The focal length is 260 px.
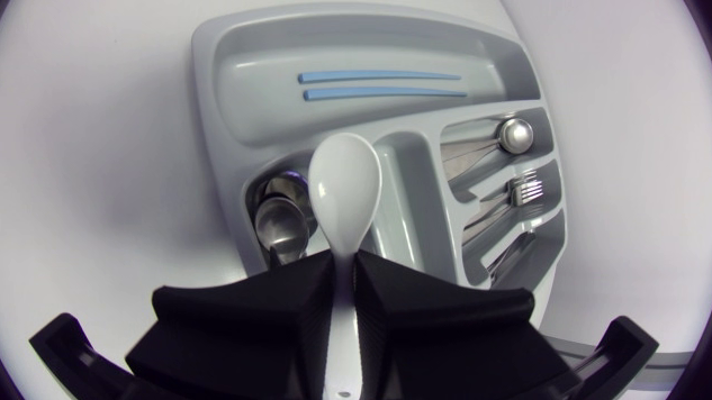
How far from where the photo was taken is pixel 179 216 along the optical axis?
4.73 inches

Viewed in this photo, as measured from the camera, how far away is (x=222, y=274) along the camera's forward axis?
131mm

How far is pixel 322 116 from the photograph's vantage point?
6.35 inches

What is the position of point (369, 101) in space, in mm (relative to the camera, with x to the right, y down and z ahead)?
(10, -73, 179)

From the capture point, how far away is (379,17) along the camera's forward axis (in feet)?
0.454

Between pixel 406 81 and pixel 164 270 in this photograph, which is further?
pixel 406 81

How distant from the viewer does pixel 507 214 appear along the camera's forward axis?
260 millimetres

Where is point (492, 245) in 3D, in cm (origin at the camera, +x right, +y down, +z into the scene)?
(13.1, 4.5, 21.9)

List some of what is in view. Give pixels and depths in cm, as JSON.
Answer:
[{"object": "white spoon", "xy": [344, 183], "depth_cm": 10.0}, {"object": "drawer tray", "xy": [223, 76], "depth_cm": 12.9}]

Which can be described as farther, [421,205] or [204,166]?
[421,205]

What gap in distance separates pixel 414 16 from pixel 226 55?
0.131m

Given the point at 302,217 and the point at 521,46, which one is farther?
the point at 521,46

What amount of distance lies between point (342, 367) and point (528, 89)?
0.358 m

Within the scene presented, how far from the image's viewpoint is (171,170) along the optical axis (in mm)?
118

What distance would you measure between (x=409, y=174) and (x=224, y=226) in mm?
120

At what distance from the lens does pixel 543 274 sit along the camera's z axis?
0.228 metres

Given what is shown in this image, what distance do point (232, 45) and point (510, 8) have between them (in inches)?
22.52

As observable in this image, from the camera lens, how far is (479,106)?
16.8 centimetres
